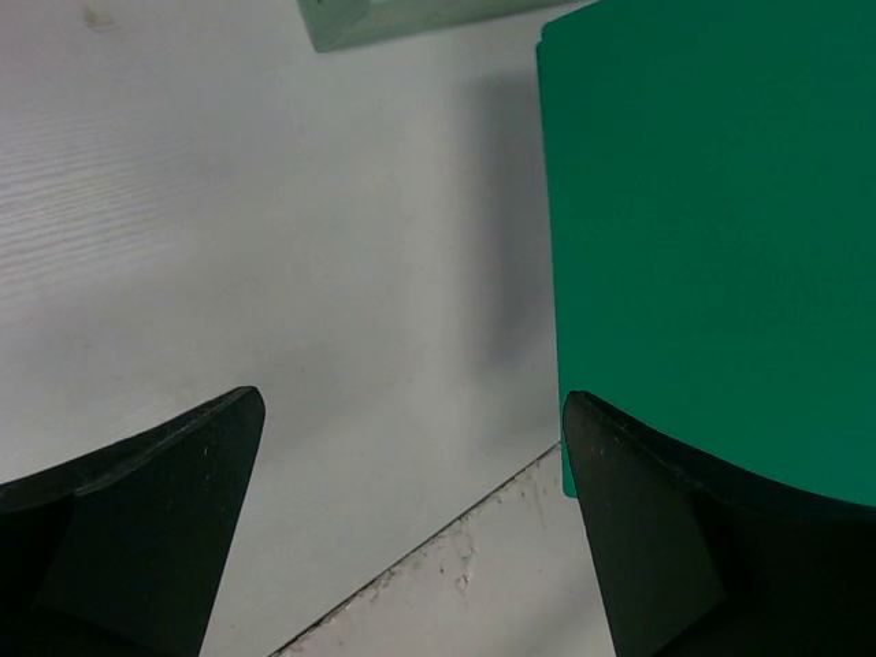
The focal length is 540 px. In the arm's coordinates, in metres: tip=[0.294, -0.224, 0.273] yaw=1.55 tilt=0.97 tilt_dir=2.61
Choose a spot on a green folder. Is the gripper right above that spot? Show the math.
Green folder: at (709, 126)
Going straight down, the gripper lands at: (204, 335)
Gap right in the picture ≈ 0.199 m
Gap up in the picture ≈ 0.115 m
Picture right, in the arm's axes = (cos(yaw), sin(yaw)) = (cos(1.55), sin(1.55)) = (0.021, 1.000)
Picture up, in the arm's axes = (-sin(yaw), cos(yaw)) = (-1.000, 0.021)
Move = gap right · picture right + gap up · picture up = 0.199 · (0.021, 1.000) + 0.115 · (-1.000, 0.021) = (-0.111, 0.201) m
Goal = tip + move = (0.294, -0.224) + (-0.111, 0.201) = (0.183, -0.023) m
Length of the move = √((-0.111)² + 0.201²) = 0.230 m
Lined up (within 0.02 m)? 0.230 ≥ 0.02, so no
